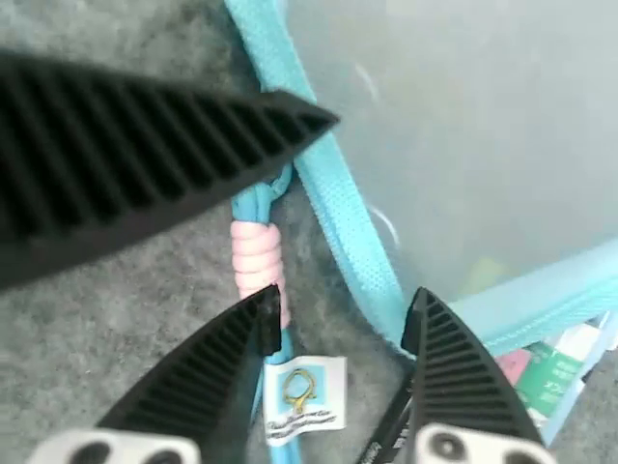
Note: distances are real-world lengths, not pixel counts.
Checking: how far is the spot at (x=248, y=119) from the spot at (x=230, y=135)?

Roughly 0.3 inches

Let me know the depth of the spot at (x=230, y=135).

Roughly 3.6 inches

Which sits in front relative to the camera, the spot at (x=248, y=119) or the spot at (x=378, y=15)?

The spot at (x=248, y=119)

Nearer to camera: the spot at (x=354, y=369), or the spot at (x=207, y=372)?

The spot at (x=207, y=372)

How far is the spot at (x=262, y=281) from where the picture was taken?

Roughly 5.4 inches

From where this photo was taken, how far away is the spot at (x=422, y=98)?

Roughly 5.3 inches

